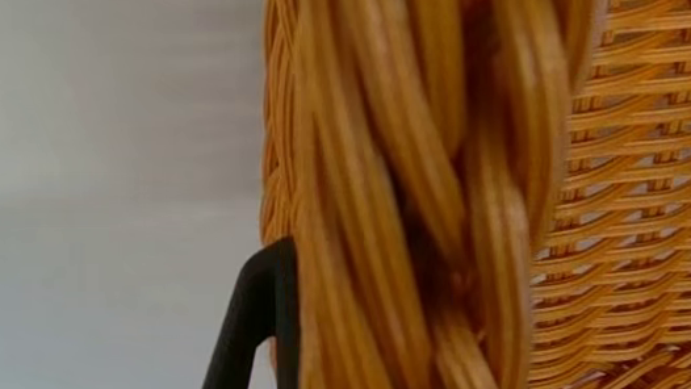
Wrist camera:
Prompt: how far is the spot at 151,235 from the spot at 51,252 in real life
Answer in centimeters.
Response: About 2.1 centimeters.

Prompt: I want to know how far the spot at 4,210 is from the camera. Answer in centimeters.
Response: The depth is 16.1 centimeters.

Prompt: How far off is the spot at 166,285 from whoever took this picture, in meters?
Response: Around 0.183 meters.

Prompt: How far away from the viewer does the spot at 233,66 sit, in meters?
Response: Approximately 0.170 meters.

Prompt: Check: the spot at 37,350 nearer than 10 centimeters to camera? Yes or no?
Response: no

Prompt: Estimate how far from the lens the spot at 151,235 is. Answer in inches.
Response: 7.0 inches or so.

